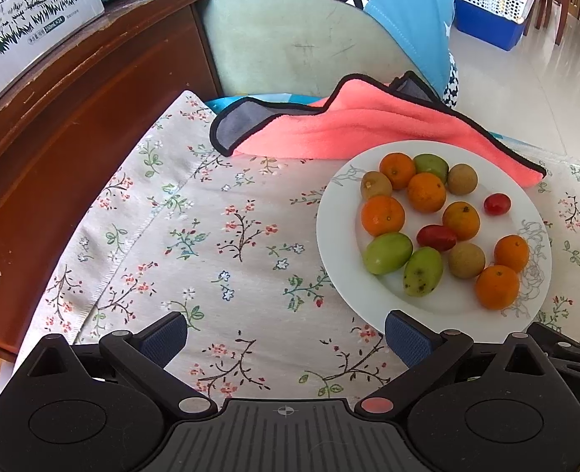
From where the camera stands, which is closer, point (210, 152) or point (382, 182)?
point (382, 182)

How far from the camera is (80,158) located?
0.25 meters

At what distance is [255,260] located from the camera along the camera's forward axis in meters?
0.25

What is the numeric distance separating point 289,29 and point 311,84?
0.08 metres

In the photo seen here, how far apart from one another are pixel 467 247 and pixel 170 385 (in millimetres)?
208

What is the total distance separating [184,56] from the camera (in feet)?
1.10

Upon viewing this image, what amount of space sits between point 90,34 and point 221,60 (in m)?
0.23

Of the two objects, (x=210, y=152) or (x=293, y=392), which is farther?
(x=210, y=152)

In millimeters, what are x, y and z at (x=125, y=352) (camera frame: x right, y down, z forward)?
(-48, 34, 78)

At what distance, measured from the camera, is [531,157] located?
0.28m

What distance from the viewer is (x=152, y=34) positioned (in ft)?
0.89

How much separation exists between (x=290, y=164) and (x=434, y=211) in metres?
0.15

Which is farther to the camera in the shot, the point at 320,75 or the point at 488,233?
the point at 320,75

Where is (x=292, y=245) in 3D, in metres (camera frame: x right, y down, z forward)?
(0.002, 0.008, 0.251)

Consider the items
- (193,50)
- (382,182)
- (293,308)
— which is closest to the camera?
(293,308)

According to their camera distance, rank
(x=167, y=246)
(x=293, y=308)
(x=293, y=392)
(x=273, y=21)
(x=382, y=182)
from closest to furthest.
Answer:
(x=293, y=392) → (x=293, y=308) → (x=382, y=182) → (x=167, y=246) → (x=273, y=21)

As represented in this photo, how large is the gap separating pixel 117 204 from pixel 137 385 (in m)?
0.26

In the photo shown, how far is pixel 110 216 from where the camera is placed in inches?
10.58

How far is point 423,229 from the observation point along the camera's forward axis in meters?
0.22

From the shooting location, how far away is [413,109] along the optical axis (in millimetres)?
282

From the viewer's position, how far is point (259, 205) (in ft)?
0.92

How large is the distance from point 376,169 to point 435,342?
20.7 centimetres

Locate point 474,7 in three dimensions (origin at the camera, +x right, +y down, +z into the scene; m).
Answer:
(0.937, -1.162, 1.053)
